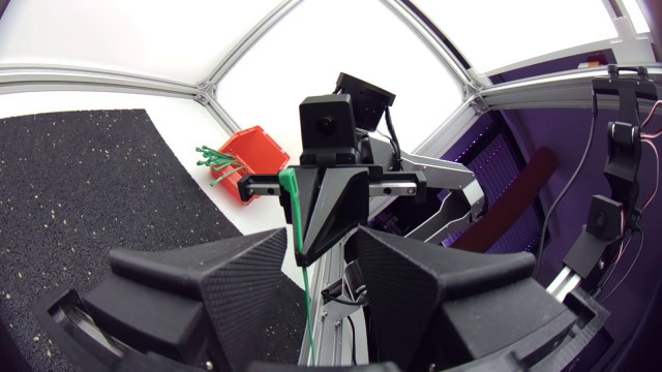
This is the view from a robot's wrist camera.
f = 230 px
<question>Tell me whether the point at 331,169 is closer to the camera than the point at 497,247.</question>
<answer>yes</answer>
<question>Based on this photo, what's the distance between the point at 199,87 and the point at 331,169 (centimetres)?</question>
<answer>around 78.3 cm</answer>
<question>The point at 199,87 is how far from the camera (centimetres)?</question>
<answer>around 73.7 cm</answer>
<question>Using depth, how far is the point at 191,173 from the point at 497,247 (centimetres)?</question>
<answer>around 334.4 cm</answer>
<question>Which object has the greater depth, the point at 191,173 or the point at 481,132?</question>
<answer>the point at 481,132</answer>
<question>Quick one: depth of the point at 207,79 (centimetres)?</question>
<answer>around 75.9 cm</answer>
